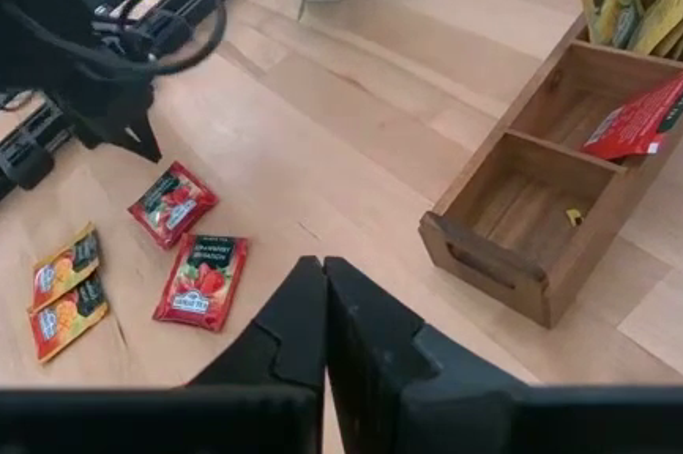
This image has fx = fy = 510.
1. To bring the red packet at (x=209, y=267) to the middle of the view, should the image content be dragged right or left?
right
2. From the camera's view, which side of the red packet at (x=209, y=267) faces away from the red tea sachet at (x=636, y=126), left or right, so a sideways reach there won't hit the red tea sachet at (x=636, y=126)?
left
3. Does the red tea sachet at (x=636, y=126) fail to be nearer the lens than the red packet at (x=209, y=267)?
no
